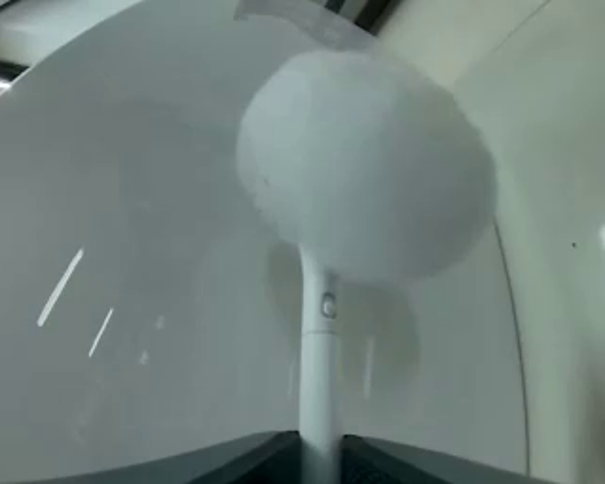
Operator: The spot at (x=586, y=369) is how far from the spot at (x=535, y=209), in centimeters?
Robot: 21.7
Operator: depth of the spot at (x=564, y=352)
Measure in centimeters.
Robot: 21.0
Operator: Please identify which of the spot at (x=490, y=145) and the spot at (x=586, y=369) is nearest the camera.
Robot: spot at (x=586, y=369)
Operator: How far off is the spot at (x=556, y=253) from whoever took this picture, in centimeters?
Robot: 26.5
Operator: Compared with the spot at (x=541, y=283), is the spot at (x=514, y=175) farther from the camera?
Robot: yes
Operator: What's the z-distance of the spot at (x=535, y=209) from the camera, in centimeters?
Robot: 31.5
